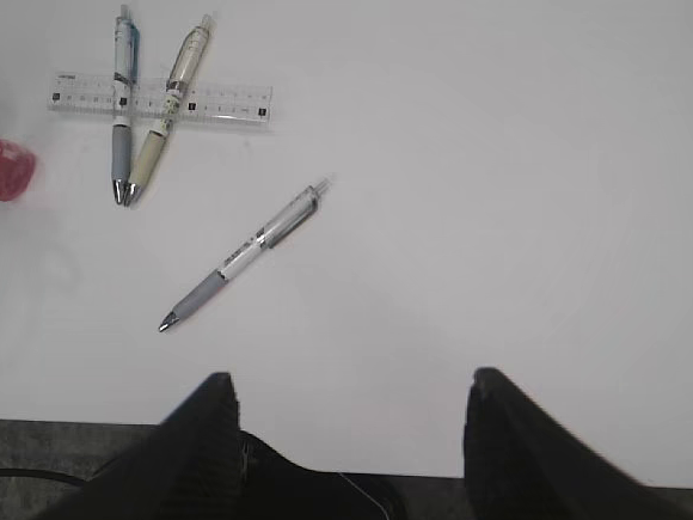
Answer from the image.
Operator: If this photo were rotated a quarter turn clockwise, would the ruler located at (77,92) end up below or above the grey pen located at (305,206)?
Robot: Above
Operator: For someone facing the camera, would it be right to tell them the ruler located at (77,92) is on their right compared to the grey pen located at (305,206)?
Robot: Yes
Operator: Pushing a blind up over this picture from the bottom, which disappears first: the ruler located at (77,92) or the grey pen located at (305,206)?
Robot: The grey pen
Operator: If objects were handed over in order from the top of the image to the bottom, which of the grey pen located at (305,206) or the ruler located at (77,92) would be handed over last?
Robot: The grey pen
